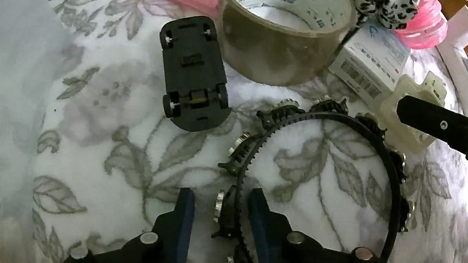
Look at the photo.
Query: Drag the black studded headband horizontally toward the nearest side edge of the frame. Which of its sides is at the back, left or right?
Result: left
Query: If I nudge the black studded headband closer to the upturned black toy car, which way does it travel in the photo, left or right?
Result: left
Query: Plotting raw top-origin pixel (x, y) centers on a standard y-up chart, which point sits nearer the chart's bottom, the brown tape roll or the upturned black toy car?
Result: the brown tape roll
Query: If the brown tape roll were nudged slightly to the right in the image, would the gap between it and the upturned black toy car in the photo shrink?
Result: no
